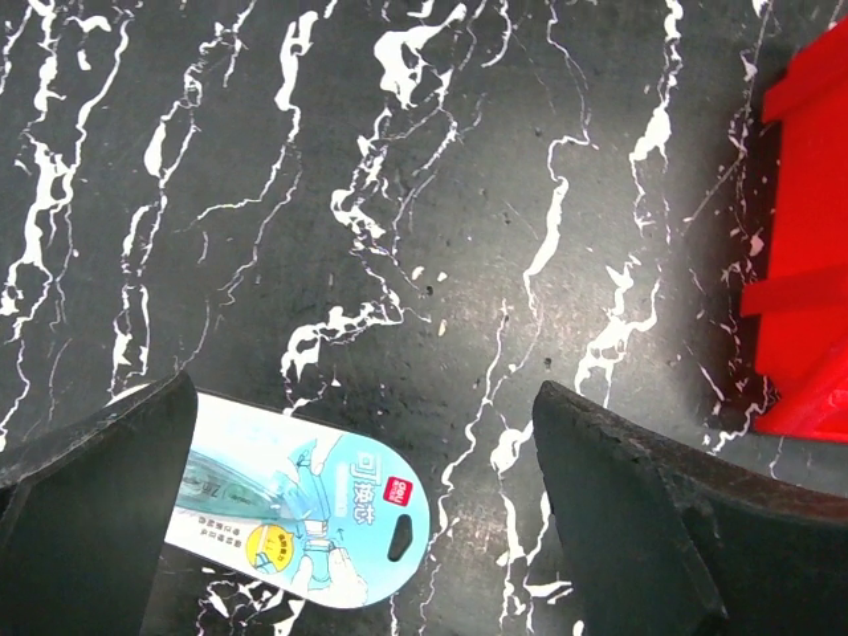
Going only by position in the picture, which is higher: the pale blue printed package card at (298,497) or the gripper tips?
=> The gripper tips are higher in the picture.
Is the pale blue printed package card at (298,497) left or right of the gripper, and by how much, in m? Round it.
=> 0.03 m to the left, roughly.
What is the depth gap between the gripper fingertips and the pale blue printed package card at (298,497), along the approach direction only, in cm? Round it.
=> Something like 3 cm.
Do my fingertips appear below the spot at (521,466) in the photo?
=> No.
